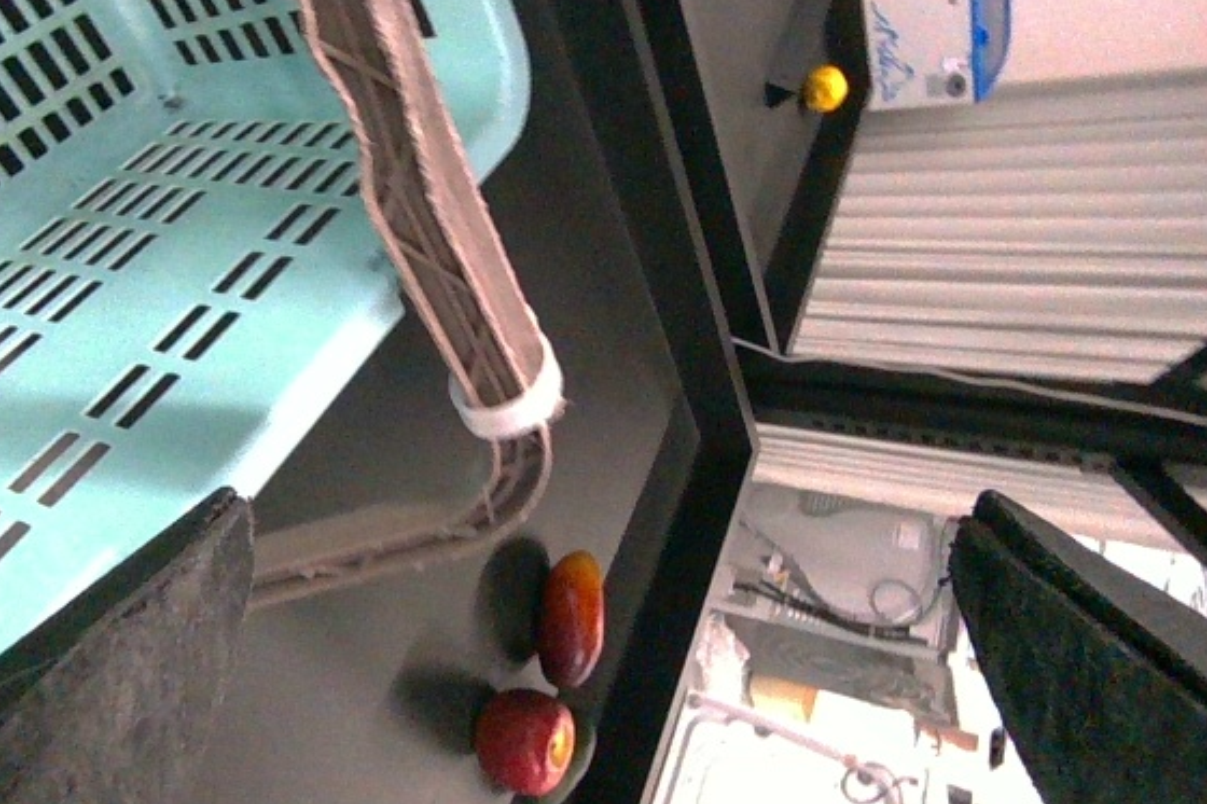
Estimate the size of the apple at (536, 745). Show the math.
Real size: about 7.9 cm
Edges: (477, 720), (570, 760)
Size in pixels = sqrt((570 - 477)^2 + (760 - 720)^2) = 101 px
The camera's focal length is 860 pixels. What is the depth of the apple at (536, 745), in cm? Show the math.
Distance = focal length * real size / size in pixels = 860 * 7.9 / 101 = 67.3 cm
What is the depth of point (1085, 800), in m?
0.081
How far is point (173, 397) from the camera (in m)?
0.262
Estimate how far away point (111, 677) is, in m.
0.073
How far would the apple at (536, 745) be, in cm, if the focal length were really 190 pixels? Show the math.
Distance = focal length * real size / size in pixels = 190 * 7.9 / 101 = 14.9 cm
